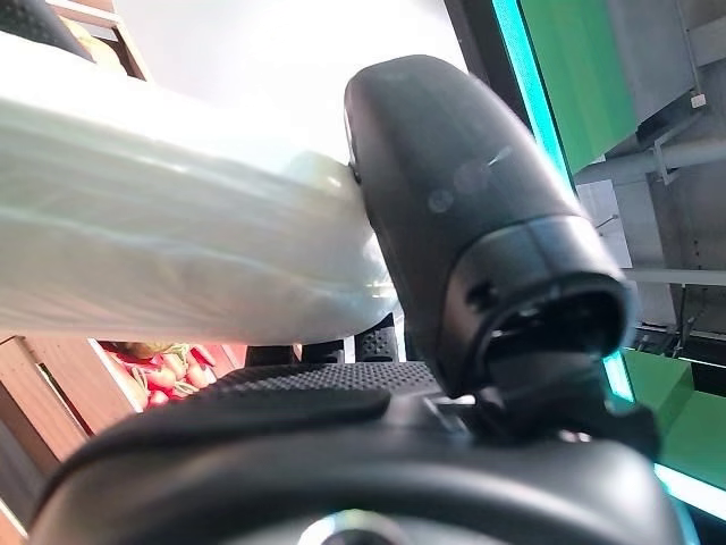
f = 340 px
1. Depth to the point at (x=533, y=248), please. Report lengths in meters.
Roughly 0.054 m
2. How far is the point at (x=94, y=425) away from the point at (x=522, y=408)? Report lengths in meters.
Roughly 0.490 m
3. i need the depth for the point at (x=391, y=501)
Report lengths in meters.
Roughly 0.048 m
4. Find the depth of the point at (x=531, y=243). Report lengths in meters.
Roughly 0.055 m
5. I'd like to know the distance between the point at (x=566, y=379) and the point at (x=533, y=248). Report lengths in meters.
Roughly 0.022 m
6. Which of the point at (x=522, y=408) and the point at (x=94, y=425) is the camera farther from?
The point at (x=94, y=425)
